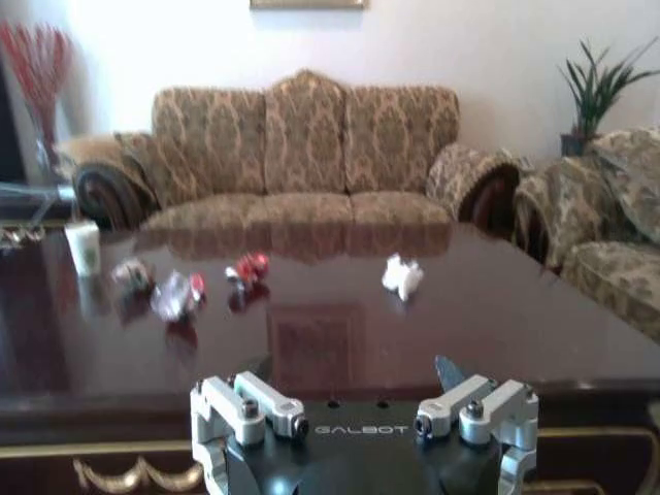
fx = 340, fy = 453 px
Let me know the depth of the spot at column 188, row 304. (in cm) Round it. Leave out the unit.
72
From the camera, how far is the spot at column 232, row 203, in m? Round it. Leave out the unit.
1.95
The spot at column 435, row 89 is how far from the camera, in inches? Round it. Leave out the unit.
88
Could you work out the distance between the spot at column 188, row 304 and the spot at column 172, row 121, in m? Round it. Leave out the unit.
1.84
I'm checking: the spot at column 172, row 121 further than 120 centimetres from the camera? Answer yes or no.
Yes
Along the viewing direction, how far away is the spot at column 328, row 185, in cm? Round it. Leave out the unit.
225
